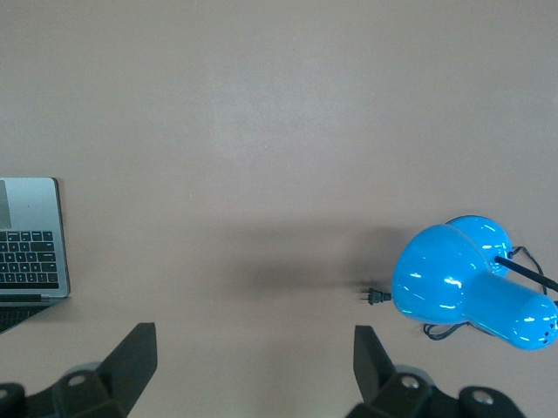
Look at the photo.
Does the spot at pixel column 190, row 404 or the spot at pixel column 491, row 303 sit farther from the camera? Format: JSON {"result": "spot at pixel column 190, row 404"}
If I drew a straight line from the spot at pixel column 289, row 111 to the spot at pixel column 227, row 19, how long would it be, in mm? No need to be exact. Format: JSON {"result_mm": 171}
How far is the spot at pixel column 491, row 303 from the spot at pixel column 396, row 133, in mm? No need to be exact. Format: JSON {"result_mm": 320}
Report the depth value at the spot at pixel column 227, row 19. Use mm. No need to be exact. Format: JSON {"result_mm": 523}
Along the viewing direction, how far away is the spot at pixel column 328, row 227, in mm? No need to be exact. Format: JSON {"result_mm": 571}
the depth at the spot at pixel column 458, row 331, in mm? No need to be exact. Format: JSON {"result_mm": 595}
What distance separates the spot at pixel column 190, row 404 from the spot at pixel column 328, row 227, in mm? No need to be exact. Format: JSON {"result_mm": 420}
